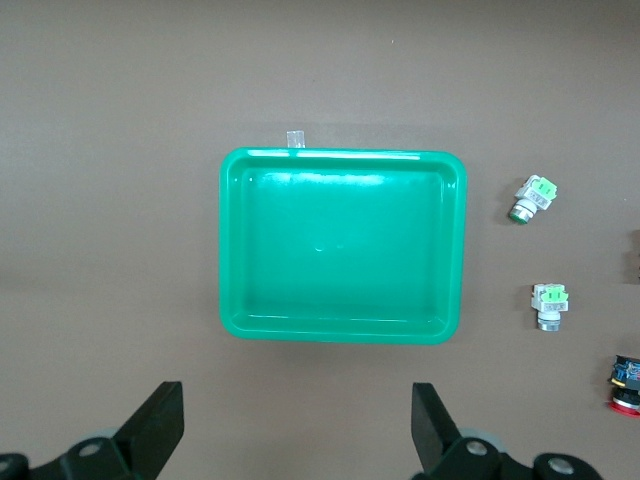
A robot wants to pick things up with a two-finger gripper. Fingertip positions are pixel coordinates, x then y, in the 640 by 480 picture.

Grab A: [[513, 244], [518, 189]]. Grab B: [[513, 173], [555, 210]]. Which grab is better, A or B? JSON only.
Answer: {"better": "B", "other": "finger_hits_object"}

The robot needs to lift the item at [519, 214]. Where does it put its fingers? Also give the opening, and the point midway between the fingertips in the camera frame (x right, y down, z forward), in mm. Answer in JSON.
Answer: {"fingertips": [[510, 188], [545, 212]], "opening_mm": 61, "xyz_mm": [286, -61, 538]}

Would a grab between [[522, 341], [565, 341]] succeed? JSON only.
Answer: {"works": false, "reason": "misses"}

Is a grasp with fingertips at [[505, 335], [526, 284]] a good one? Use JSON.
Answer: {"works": false, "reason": "misses"}

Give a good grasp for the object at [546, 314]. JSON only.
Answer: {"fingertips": [[539, 331], [558, 279]]}

